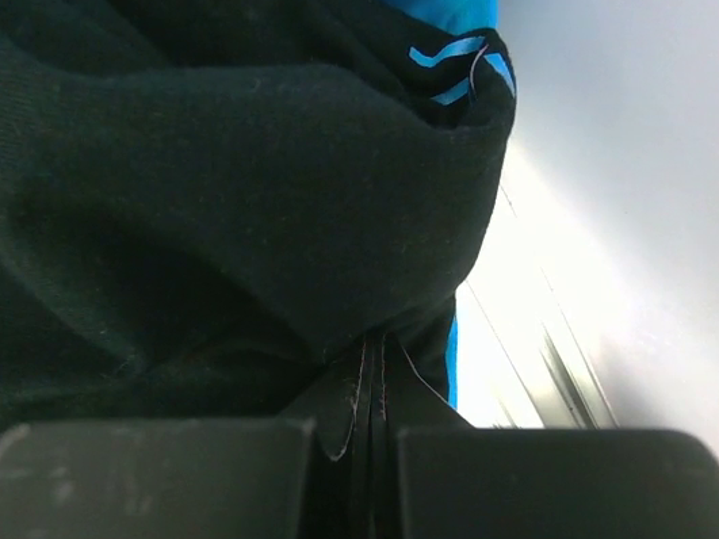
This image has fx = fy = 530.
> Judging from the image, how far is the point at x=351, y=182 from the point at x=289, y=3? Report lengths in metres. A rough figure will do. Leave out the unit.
0.05
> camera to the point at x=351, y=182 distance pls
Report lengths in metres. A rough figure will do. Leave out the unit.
0.10
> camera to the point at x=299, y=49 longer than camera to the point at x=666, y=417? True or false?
False
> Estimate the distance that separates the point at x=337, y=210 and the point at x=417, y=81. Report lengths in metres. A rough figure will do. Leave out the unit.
0.04
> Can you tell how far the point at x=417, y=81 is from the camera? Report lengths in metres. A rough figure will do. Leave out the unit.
0.12
